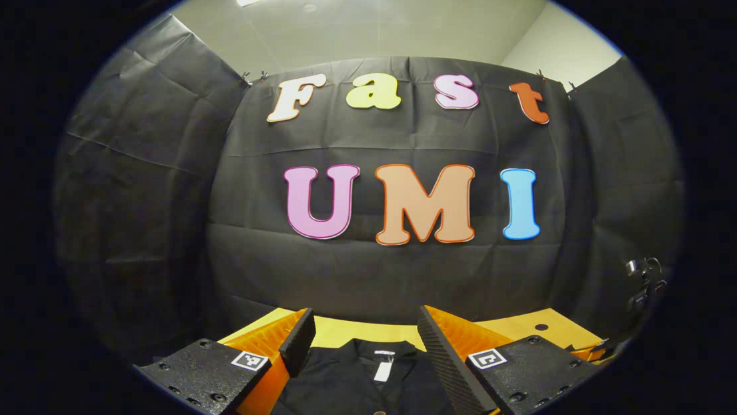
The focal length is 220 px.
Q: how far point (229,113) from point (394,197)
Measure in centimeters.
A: 100.0
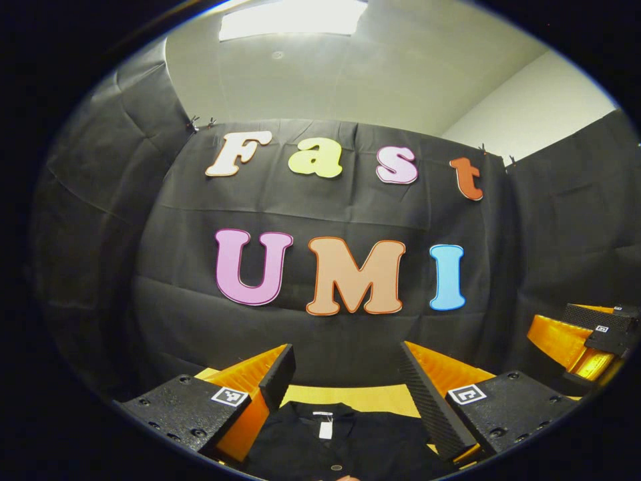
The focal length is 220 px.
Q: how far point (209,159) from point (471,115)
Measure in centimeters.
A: 236.2
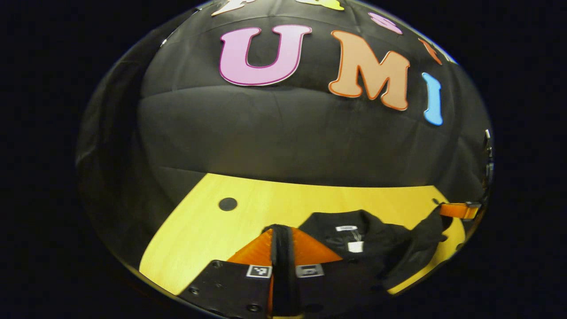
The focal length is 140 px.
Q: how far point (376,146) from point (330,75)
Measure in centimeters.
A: 30.9
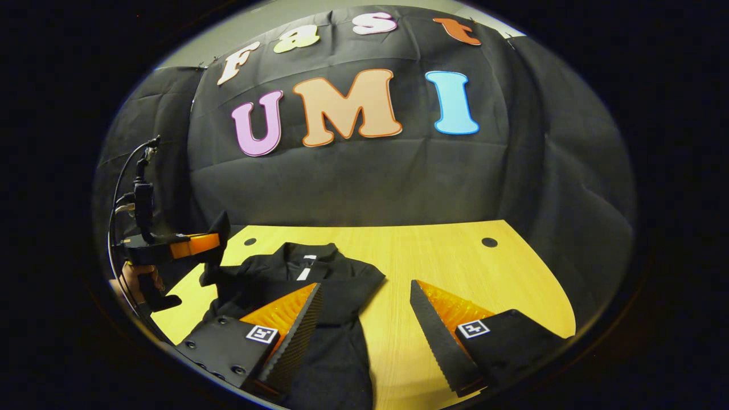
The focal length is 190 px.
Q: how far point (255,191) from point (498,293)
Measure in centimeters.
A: 94.3
